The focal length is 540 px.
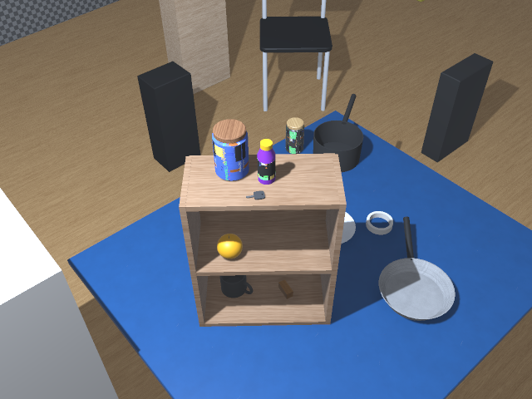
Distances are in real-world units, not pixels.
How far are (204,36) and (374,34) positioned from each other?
4.926ft

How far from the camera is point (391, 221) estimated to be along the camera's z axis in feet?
6.478

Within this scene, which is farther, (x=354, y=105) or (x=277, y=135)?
(x=354, y=105)

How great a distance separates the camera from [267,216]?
5.330 ft

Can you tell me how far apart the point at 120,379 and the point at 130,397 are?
95 mm

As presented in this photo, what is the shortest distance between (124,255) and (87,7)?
3.409 meters

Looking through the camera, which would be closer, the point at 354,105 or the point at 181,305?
the point at 181,305

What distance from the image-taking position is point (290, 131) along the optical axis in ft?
7.230

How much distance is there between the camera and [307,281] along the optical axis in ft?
5.898

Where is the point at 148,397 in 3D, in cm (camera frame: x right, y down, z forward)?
(-47.6, 80.2, 219.8)

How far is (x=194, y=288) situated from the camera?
1554 millimetres

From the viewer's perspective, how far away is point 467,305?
1.744 meters

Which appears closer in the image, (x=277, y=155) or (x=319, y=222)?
(x=277, y=155)

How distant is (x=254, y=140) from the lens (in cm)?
336.9

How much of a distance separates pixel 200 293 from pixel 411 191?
967 mm

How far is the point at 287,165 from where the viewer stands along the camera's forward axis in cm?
142.6

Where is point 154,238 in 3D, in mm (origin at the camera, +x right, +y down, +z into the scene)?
(-403, 142, 1957)
